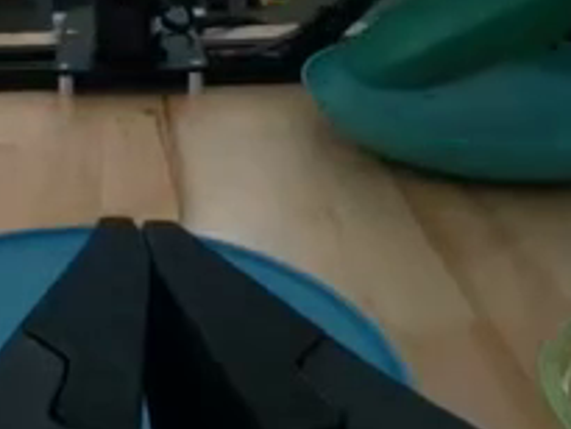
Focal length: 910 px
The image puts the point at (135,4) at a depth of 723 mm.
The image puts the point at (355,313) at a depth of 414 mm.
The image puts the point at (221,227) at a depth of 531 mm.
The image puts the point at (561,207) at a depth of 586 mm.
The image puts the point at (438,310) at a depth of 469 mm.
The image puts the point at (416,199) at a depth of 585 mm.
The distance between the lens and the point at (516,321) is 468 mm.
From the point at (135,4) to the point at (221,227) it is 275 mm.
